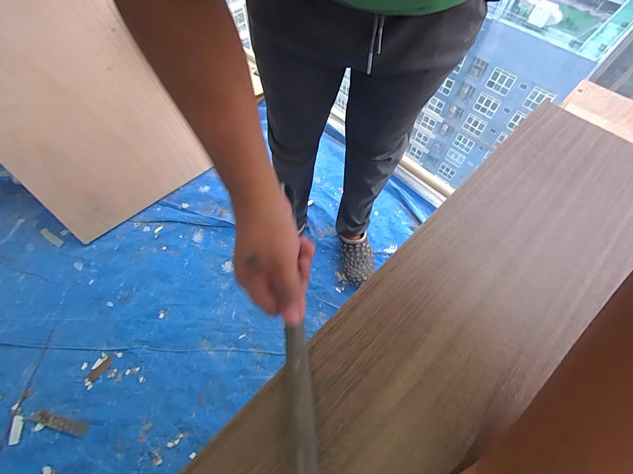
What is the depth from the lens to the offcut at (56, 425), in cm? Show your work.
Opposite edges: (32, 415), (87, 431)
Physical size across the view ≈ 15.5 cm
Size in the image = sqrt((87 - 32)^2 + (431 - 415)^2) = 57 px
Focal length ≈ 290 px
Distance = focal length * physical size / size in the image = 290 * 15.5 / 57 = 78.9 cm
